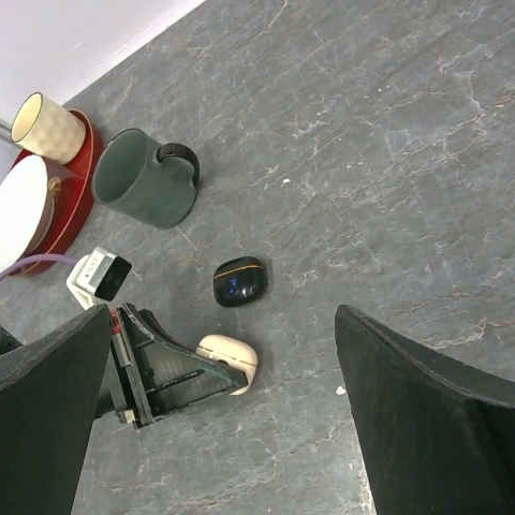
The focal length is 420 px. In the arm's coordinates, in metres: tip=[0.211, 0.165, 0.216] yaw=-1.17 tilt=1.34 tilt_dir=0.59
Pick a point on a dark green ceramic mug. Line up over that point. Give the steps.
Dark green ceramic mug: at (145, 177)
Where the gripper would land: (401, 376)
Error right in the image: about -0.192 m
Error up in the image: about 0.203 m
Image right, in the arm's axes = (cos(yaw), sin(yaw)) = (cos(-1.17), sin(-1.17)) = (0.390, -0.921)
Image up, in the arm's axes = (-sin(yaw), cos(yaw)) = (0.921, 0.390)
Move = error right * image right + error up * image up = -0.192 * (0.390, -0.921) + 0.203 * (0.921, 0.390) = (0.112, 0.256) m
Target = tip + move = (0.211, 0.165) + (0.112, 0.256) = (0.323, 0.421) m
Length of the move = sqrt(0.112^2 + 0.256^2) = 0.279 m
Lined up already (within 0.02 m)? 0.279 >= 0.02, so no
